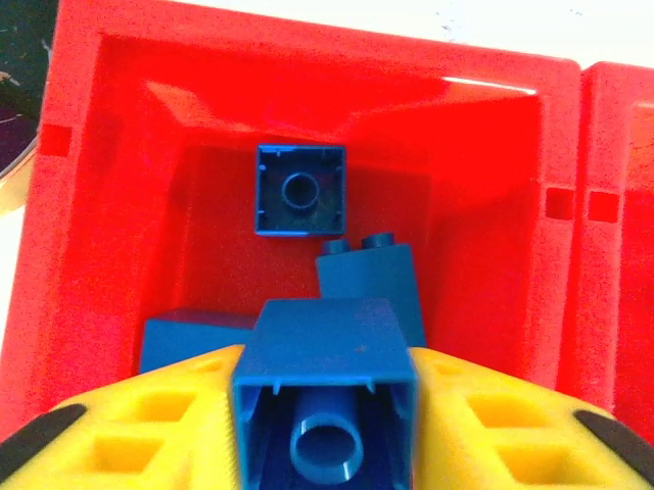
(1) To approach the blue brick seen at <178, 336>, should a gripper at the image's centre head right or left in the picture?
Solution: left
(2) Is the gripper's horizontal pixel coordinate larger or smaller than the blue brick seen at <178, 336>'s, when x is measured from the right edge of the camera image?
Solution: smaller
